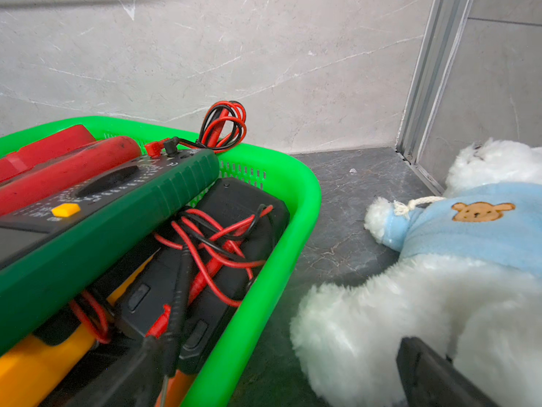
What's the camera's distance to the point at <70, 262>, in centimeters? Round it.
12
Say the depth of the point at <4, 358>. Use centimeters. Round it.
11
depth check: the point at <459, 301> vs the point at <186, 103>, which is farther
point at <186, 103>
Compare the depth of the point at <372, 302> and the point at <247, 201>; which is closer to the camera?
point at <372, 302>
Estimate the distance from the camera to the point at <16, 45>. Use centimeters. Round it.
36
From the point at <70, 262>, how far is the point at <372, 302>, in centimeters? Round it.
16
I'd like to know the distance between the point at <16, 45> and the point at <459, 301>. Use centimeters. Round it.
58
